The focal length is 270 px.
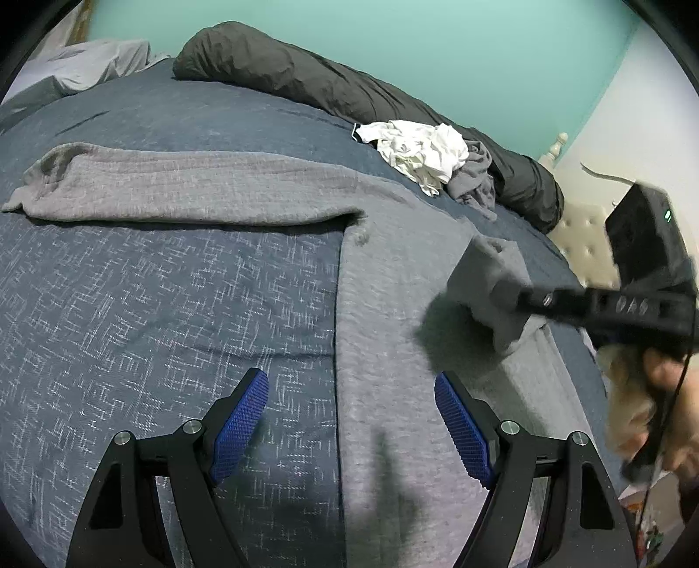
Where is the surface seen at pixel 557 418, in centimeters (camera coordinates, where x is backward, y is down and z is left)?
(-26.5, 16.8, -28.9)

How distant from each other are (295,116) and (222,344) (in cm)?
66.3

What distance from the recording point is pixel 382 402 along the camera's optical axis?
0.19 metres

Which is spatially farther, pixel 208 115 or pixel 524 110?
pixel 524 110

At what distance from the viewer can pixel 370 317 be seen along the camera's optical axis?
9.64 inches

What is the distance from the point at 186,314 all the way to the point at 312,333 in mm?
103

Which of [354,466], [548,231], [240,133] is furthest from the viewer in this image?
[548,231]

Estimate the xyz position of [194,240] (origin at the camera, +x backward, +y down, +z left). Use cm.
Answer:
(-21.0, -5.2, 14.1)

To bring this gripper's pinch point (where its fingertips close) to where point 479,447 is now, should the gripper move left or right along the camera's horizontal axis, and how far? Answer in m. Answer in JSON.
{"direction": "right", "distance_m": 0.040}

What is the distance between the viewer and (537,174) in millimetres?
889

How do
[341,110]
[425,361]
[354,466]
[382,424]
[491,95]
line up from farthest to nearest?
1. [491,95]
2. [341,110]
3. [425,361]
4. [382,424]
5. [354,466]

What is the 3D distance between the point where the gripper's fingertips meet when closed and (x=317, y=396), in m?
0.07

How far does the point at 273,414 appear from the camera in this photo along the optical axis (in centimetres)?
15.7

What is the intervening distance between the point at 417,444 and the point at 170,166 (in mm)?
375

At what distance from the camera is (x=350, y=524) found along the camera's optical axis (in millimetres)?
116

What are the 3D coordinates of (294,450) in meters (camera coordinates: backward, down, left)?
(-0.143, 0.093, 0.034)

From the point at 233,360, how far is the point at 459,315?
0.25m

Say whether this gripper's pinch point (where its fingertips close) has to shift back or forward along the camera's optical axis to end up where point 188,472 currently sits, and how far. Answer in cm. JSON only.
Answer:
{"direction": "back", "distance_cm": 8.1}

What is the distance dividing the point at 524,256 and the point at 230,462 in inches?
33.14

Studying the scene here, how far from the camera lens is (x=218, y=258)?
0.21 m

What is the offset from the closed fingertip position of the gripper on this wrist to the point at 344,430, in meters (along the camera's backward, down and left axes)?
(-0.031, 0.051, 0.003)

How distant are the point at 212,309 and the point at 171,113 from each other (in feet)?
1.58

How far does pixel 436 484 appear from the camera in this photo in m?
0.15

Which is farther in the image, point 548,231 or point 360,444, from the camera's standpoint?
point 548,231

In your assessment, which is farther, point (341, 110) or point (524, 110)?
point (524, 110)

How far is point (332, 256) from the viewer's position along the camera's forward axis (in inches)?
11.14

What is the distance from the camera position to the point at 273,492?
0.12 meters
